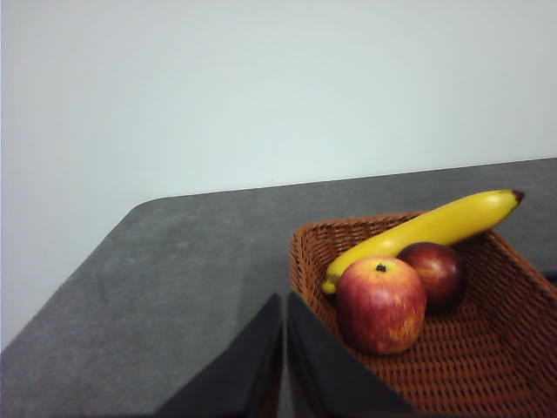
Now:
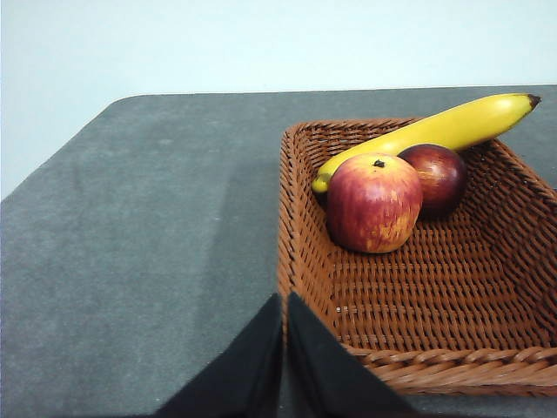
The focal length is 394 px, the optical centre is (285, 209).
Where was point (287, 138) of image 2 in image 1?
[295, 241]
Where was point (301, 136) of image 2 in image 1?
[308, 237]
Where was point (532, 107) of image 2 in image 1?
[518, 202]
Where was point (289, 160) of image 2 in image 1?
[298, 265]
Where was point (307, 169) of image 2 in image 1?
[316, 269]
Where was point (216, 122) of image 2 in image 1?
[229, 220]
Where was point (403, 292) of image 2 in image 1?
[418, 394]
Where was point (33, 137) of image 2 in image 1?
[59, 243]
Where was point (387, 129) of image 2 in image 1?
[388, 224]
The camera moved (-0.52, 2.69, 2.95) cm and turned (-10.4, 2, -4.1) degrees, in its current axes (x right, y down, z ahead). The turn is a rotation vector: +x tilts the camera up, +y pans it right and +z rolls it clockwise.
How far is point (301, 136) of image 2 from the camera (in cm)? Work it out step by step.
Same point in image 1: (308, 237)
Lens distortion: small
Without the rotation = (308, 237) rotated by (10.4, -2, 4.1) degrees = (295, 166)
Shift in y = 166 − 136 = 30 px
Pixels from centre = 166 − 209 = -43 px
Depth = (focal length × move down − pixels from centre × move ahead) / shift = (394 × 2.69 − (-43) × 2.95) / 30 = (1059.86 − (-126.85)) / 30 = 1186.71 / 30 = 39.6 cm
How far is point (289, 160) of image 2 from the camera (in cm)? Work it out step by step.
Same point in image 1: (298, 265)
Lens distortion: small
Without the rotation = (298, 265) rotated by (10.4, -2, 4.1) degrees = (283, 193)
Shift in y = 193 − 160 = 33 px
Pixels from centre = 193 − 209 = -16 px
Depth = (focal length × move down − pixels from centre × move ahead) / shift = (394 × 2.69 − (-16) × 2.95) / 33 = (1059.86 − (-47.2)) / 33 = 1107.06 / 33 = 33.5 cm
